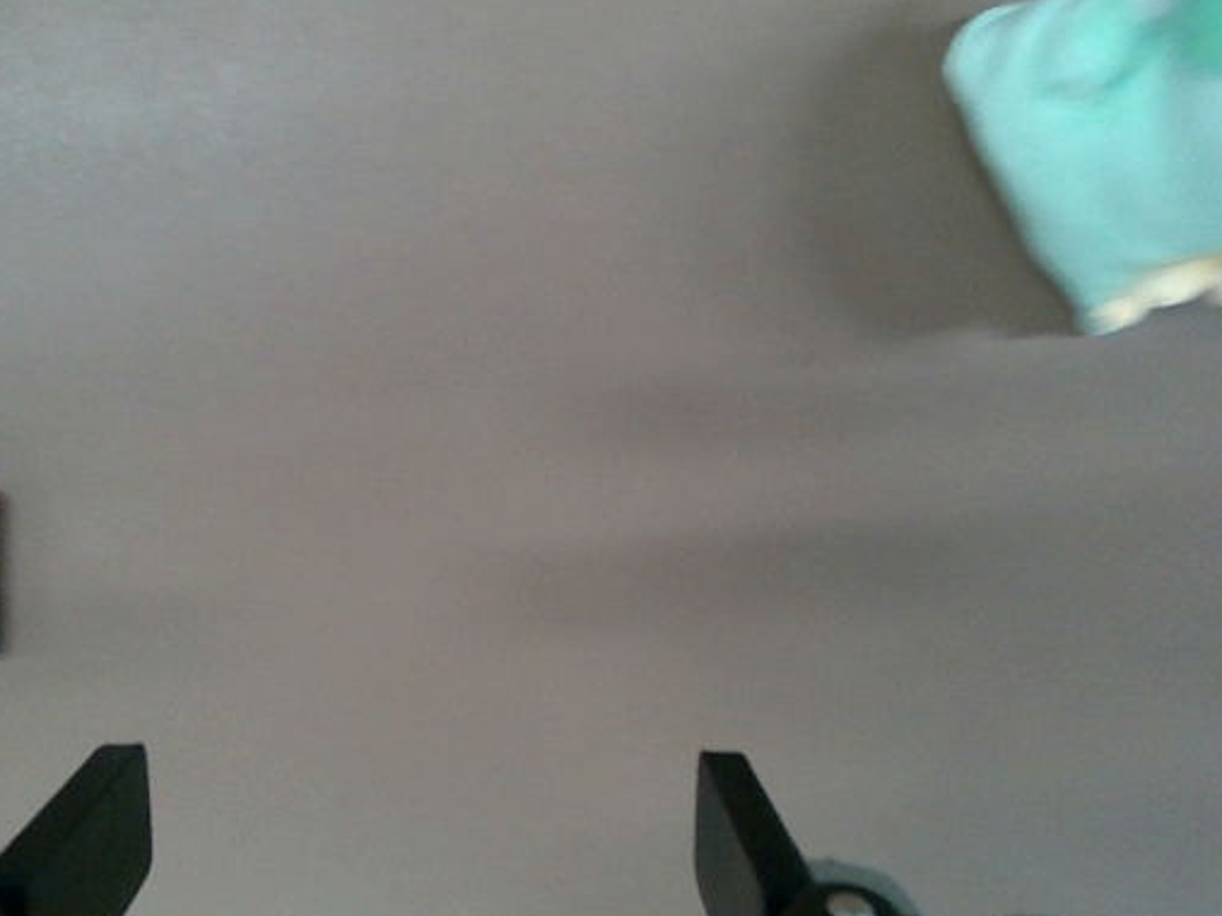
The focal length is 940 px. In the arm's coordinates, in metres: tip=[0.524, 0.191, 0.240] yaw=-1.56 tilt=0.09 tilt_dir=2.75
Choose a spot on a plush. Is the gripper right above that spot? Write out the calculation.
Plush: pixel (1105, 92)
Where the gripper would land: (483, 457)
Gap right in the picture: about 0.199 m
Gap up in the picture: about 0.135 m
Picture right, in the arm's axes = (cos(yaw), sin(yaw)) = (cos(-1.56), sin(-1.56)) = (0.011, -1.000)
Picture up, in the arm's axes = (-sin(yaw), cos(yaw)) = (1.000, 0.011)
Move = gap right * picture right + gap up * picture up = 0.199 * (0.011, -1.000) + 0.135 * (1.000, 0.011) = (0.137, -0.198) m
New position = tip + move = (0.524, 0.191) + (0.137, -0.198) = (0.661, -0.007) m
Length of the move = sqrt(0.137^2 + (-0.198)^2) = 0.241 m
Lined up (within 0.02 m)? 0.241 >= 0.02, so no
